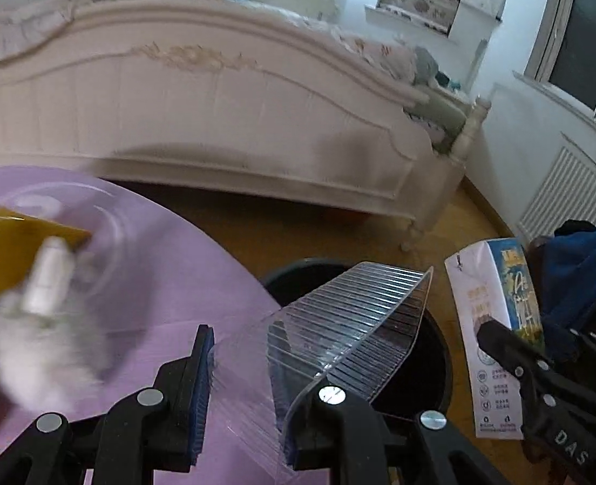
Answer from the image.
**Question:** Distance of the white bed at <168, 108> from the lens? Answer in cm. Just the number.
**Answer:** 81.7

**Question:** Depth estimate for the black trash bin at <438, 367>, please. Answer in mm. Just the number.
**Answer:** 385

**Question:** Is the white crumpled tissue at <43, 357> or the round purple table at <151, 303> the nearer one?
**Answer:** white crumpled tissue

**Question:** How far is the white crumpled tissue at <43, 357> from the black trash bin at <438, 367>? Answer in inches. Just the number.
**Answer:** 16.6

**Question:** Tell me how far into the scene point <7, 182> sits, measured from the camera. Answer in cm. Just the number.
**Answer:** 22.5

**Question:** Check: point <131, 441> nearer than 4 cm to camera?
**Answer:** no

